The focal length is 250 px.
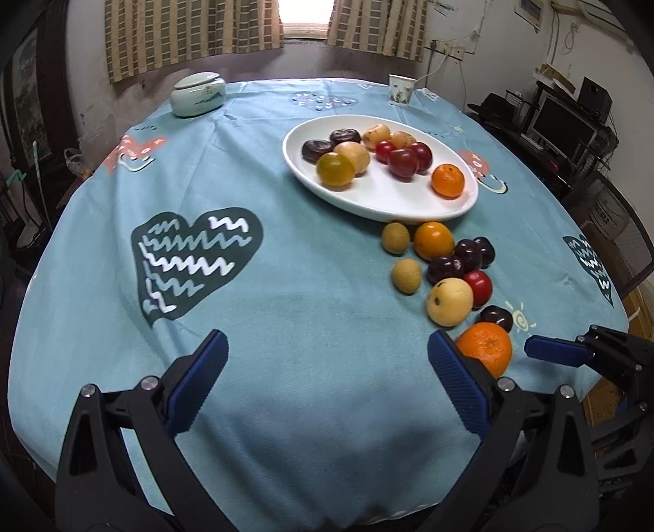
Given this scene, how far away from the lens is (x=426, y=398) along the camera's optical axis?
14.5 centimetres

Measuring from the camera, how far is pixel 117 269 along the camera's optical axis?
0.170 metres

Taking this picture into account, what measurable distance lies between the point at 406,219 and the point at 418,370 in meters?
0.127

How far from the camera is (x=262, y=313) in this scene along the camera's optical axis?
179 millimetres

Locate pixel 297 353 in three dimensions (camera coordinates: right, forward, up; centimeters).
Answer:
(-2.0, 16.3, -6.4)

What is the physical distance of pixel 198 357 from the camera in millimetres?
82

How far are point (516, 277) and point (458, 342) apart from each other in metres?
0.146

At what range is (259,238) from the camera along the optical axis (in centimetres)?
22.5

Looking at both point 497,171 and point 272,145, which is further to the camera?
point 497,171

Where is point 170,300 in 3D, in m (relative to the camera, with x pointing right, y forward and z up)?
(-0.128, 0.174, -0.034)

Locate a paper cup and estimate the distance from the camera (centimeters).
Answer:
(401, 90), 51.3 centimeters

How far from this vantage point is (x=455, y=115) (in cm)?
54.3

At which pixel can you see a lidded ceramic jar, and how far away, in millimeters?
(198, 94), 395 millimeters

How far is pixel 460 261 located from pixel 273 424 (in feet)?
0.626

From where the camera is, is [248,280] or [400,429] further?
[248,280]

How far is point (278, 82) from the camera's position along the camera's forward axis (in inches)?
23.54

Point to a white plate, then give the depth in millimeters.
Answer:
[393,201], 270 millimeters

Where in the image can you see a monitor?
(564, 123)

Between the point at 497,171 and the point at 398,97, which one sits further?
the point at 398,97

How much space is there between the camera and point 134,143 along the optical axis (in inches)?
13.07

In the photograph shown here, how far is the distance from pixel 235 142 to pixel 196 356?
351 mm
